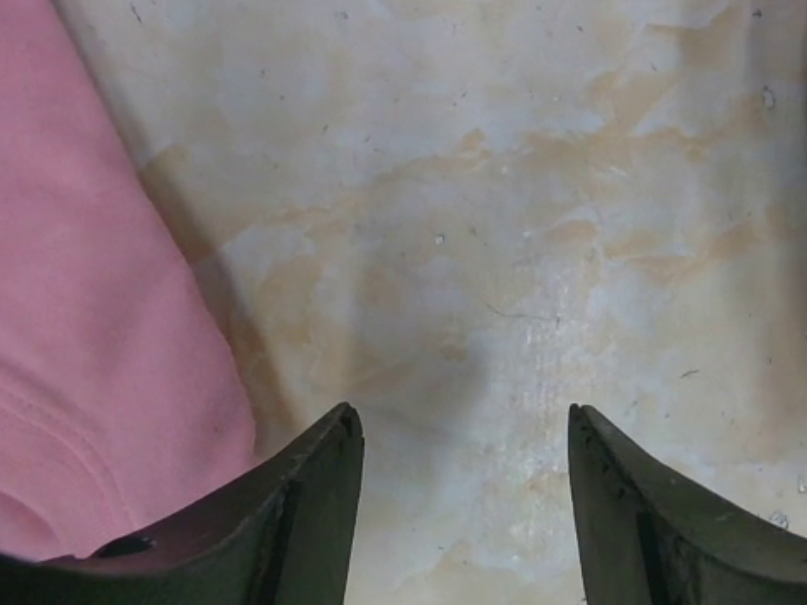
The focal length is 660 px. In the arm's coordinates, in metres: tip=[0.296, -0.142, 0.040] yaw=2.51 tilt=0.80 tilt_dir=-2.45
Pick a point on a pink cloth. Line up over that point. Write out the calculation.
Pink cloth: at (82, 409)
Going straight down, the gripper lands at: (442, 401)
Error right in the picture ≈ -0.080 m
Error up in the picture ≈ 0.006 m
Picture right, in the arm's axes = (cos(yaw), sin(yaw)) = (cos(2.51), sin(2.51)) = (-0.807, 0.590)
Picture up, in the arm's axes = (-sin(yaw), cos(yaw)) = (-0.590, -0.807)
Move = error right * picture right + error up * picture up = -0.080 * (-0.807, 0.590) + 0.006 * (-0.590, -0.807) = (0.061, -0.052) m
Goal = tip + move = (0.296, -0.142) + (0.061, -0.052) = (0.357, -0.194) m
Distance to move = sqrt(0.061^2 + (-0.052)^2) = 0.080 m
Already lined up (within 0.02 m)? 0.080 >= 0.02, so no
